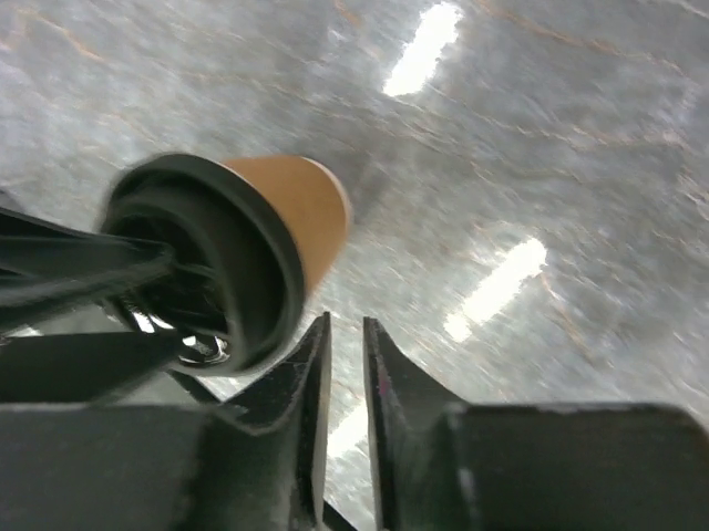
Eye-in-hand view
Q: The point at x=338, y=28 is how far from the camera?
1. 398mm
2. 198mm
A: 2.
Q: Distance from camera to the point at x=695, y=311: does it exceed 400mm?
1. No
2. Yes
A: 1.
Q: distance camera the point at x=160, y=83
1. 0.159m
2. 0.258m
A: 2.
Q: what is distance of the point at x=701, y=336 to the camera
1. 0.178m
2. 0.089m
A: 1.
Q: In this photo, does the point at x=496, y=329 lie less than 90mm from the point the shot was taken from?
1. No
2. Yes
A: 1.
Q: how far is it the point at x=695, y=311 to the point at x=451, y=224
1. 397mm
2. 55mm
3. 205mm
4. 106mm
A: 4.
